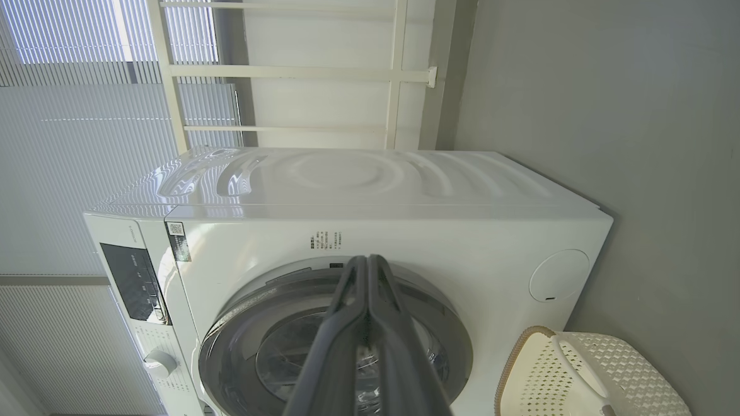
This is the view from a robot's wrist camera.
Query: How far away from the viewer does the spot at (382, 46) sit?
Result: 104.4 cm
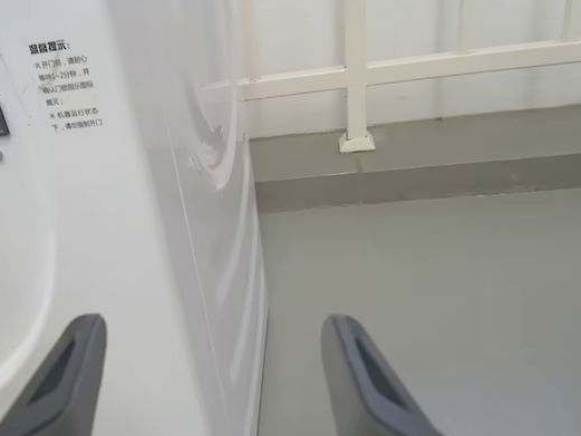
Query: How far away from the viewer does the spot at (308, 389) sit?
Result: 70.7 cm
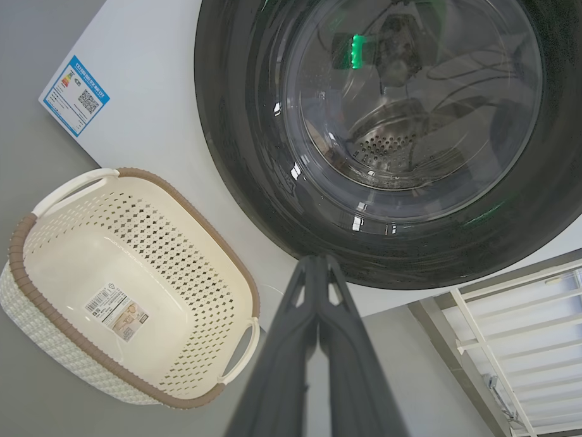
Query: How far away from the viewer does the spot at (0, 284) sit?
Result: 33.4 cm
